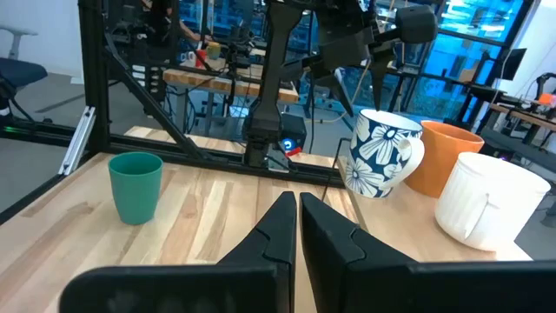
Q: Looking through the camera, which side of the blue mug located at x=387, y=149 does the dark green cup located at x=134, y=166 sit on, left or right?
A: Left.
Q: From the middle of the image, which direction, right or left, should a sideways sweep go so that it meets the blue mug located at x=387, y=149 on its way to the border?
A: Right.
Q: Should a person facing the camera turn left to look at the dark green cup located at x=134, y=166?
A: No.
